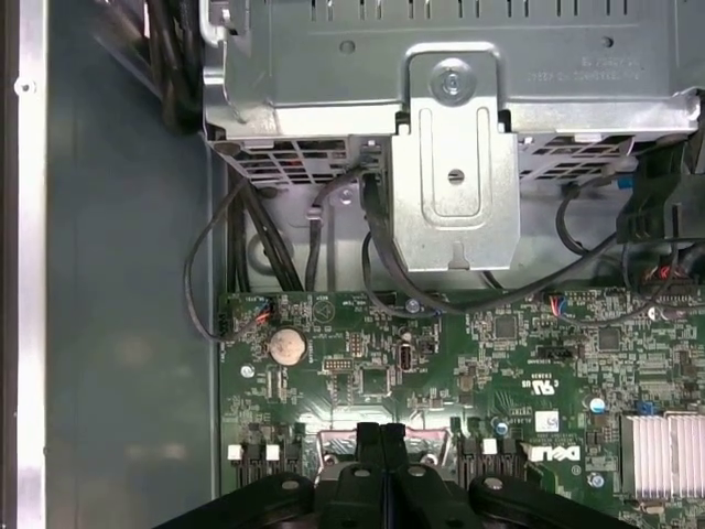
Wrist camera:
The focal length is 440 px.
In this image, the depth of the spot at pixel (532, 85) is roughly 0.167 metres.
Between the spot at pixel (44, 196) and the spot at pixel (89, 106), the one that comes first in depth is the spot at pixel (44, 196).
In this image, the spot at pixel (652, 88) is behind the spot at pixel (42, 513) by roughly 0.066 metres.
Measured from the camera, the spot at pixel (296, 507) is 0.100 metres away.
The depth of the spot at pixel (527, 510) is 0.096 metres.
